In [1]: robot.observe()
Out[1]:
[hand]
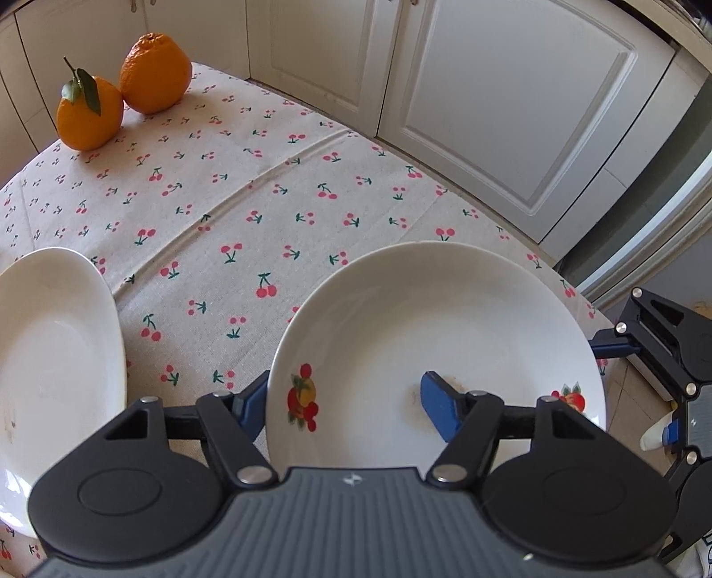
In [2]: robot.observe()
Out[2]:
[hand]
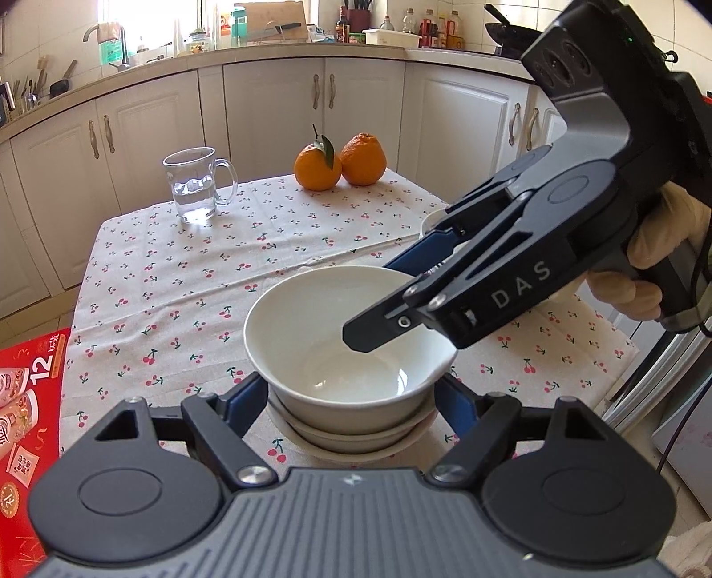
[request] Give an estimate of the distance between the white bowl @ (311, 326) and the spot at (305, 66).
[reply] 118.4 cm
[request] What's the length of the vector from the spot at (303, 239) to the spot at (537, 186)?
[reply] 32.3 cm
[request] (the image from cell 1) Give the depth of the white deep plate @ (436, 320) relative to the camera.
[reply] 17.2 cm
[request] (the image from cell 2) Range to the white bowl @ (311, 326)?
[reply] 19.2 cm
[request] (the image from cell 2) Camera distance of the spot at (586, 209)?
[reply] 7.7 cm
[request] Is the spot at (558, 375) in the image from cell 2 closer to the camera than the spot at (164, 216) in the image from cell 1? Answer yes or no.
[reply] No
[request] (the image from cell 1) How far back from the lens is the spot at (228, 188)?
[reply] 22.6 cm
